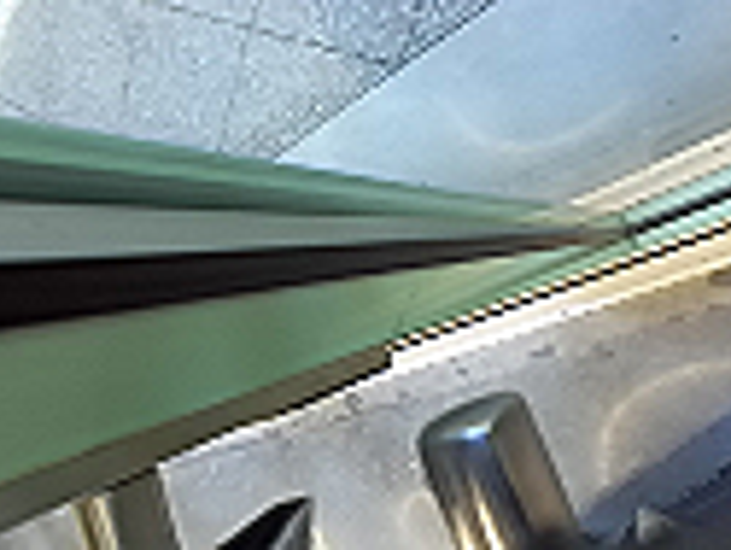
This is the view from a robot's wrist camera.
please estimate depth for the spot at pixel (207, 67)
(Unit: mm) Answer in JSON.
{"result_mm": 1296}

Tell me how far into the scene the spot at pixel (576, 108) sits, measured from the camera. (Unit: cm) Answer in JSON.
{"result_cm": 104.7}

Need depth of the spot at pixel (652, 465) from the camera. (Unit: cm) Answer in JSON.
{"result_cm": 101.3}

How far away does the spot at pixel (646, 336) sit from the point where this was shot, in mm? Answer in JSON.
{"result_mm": 1005}

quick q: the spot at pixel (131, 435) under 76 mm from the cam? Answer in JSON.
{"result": false}

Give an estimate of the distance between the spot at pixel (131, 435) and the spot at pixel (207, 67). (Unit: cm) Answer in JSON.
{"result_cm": 130.1}

